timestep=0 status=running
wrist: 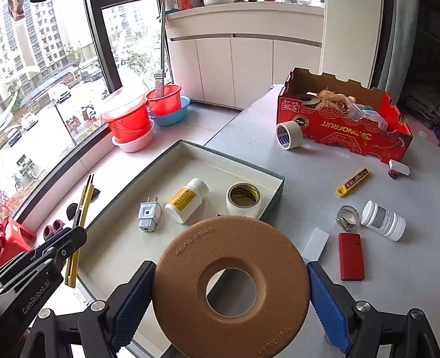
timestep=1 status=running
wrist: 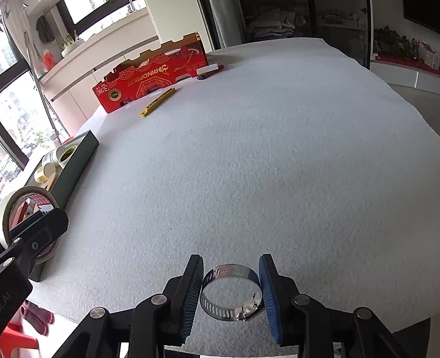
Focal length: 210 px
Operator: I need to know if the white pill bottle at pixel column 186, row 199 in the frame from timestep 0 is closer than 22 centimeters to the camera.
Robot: no
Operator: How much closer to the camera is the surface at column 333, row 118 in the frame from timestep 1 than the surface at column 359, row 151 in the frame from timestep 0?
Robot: 13.1 centimeters
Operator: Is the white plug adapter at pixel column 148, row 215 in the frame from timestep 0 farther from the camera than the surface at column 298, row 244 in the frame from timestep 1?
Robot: yes
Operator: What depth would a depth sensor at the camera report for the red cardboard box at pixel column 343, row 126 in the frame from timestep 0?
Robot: 34.7 centimeters
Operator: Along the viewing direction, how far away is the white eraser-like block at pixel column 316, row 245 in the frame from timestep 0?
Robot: 24.0 centimeters
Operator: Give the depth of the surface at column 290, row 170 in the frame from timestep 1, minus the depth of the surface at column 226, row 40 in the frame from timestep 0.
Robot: -94.8 centimeters
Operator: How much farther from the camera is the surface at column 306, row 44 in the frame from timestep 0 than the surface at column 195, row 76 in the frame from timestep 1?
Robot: 44.3 centimeters
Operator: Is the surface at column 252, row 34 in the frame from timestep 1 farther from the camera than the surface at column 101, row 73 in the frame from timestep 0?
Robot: no
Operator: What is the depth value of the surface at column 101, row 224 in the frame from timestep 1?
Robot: 21.4 centimeters
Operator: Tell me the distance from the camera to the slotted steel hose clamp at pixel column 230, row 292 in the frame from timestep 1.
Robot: 11.0 centimeters
